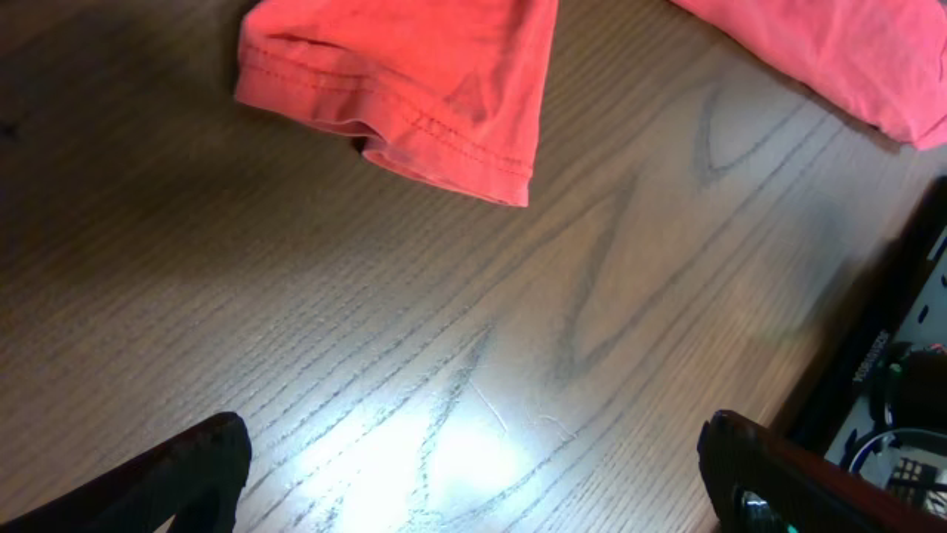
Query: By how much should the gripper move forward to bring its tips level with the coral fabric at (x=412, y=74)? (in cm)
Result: 13.2 cm
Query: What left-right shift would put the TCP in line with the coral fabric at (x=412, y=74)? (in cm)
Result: 2.5 cm to the left
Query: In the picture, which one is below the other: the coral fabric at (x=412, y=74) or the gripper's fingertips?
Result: the gripper's fingertips
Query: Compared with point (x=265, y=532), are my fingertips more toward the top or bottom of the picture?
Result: top
